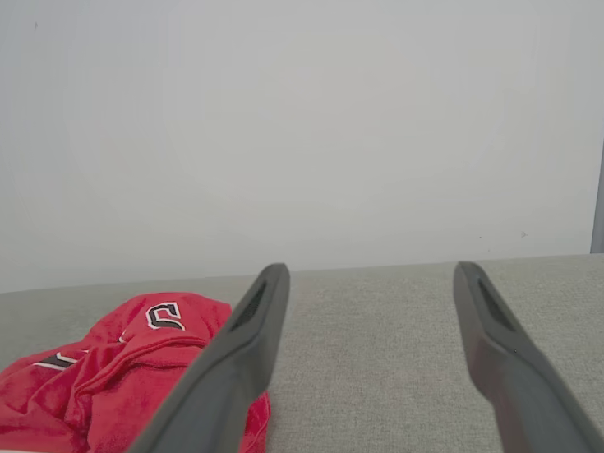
Judging by eye, point (24, 109) is 66.2 cm from the camera.
The depth of the garment seen at (91, 386) is 26.7 cm.
Judging by eye, point (394, 285) is 43.1 cm from the camera.
Of point (575, 332) and point (408, 208), the one farther from the camera is point (408, 208).
The estimated depth of point (355, 353) from the camera is 34.2 cm.
Seen from the camera, point (117, 311) lies at a depth of 36.1 cm.
Along the camera's viewing axis, point (578, 360) is 28.7 cm out.
